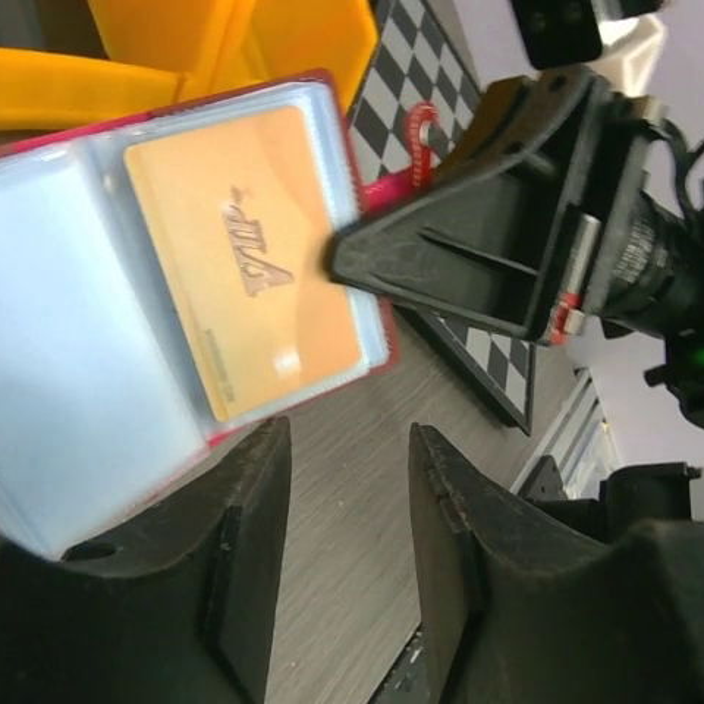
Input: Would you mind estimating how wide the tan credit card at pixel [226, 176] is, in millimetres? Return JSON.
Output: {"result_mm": 52}
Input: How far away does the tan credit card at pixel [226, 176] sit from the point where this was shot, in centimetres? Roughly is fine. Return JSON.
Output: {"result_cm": 18}
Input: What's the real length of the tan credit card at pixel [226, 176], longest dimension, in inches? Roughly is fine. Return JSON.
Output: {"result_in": 3}
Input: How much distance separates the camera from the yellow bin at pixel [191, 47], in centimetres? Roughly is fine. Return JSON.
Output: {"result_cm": 28}
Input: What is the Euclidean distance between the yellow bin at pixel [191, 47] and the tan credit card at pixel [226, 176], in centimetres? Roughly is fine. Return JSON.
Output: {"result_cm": 14}
